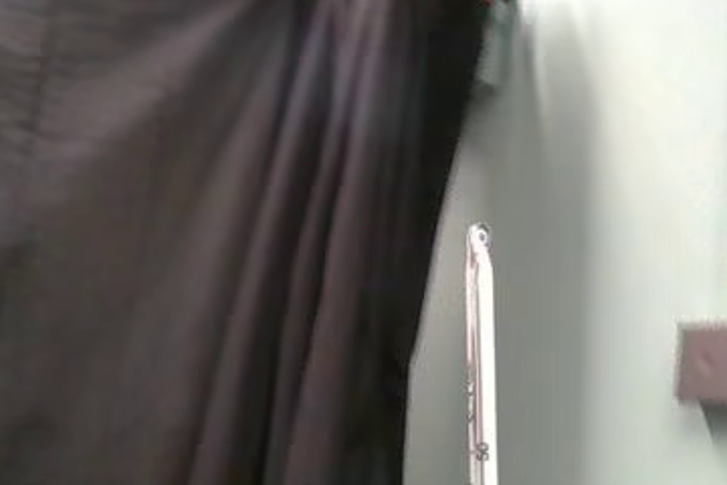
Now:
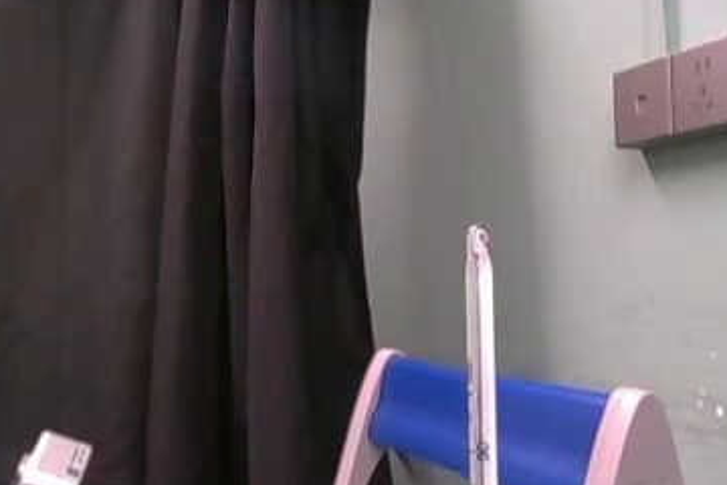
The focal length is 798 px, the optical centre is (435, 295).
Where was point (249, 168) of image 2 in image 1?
[307, 351]
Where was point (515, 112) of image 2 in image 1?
[577, 329]
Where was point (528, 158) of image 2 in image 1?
[584, 379]
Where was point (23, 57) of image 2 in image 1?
[113, 206]
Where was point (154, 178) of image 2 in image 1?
[214, 338]
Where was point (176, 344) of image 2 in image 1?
out of view
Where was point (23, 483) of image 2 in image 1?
out of view
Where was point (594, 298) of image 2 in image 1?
out of view
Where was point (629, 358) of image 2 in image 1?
out of view
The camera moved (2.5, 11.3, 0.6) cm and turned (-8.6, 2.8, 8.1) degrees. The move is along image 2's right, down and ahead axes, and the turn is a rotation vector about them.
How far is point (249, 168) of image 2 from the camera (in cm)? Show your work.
Same point in image 1: (307, 351)
Lens distortion: small
Corrected for the turn = (307, 351) rotated by (8.6, -2.8, -8.1) degrees = (268, 252)
Disparity in y = 252 - 168 = 84 px
Pixels from centre = 252 - 295 = -43 px
Depth = (focal length * move down - pixels from centre * move ahead) / disparity = (798 * 11.3 - (-43) * 0.6) / 84 = (9017.4 - (-25.8)) / 84 = 9043.2 / 84 = 107.7 cm
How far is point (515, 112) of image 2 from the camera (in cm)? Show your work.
Same point in image 1: (577, 329)
Lens distortion: small
Corrected for the turn = (577, 329) rotated by (8.6, -2.8, -8.1) degrees = (533, 192)
Disparity in y = 192 - 112 = 80 px
Pixels from centre = 192 - 295 = -103 px
Depth = (focal length * move down - pixels from centre * move ahead) / disparity = (798 * 11.3 - (-103) * 0.6) / 80 = (9017.4 - (-61.8)) / 80 = 9079.2 / 80 = 113.5 cm
